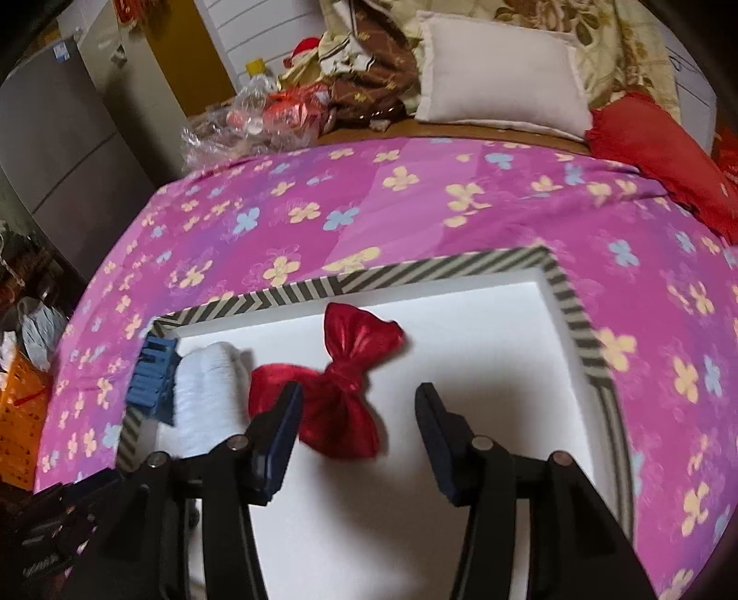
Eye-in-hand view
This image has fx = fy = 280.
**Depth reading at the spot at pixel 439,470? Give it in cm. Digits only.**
7.8

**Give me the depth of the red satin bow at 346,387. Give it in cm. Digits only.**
15.3

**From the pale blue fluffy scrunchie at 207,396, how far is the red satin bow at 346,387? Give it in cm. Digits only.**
8.6

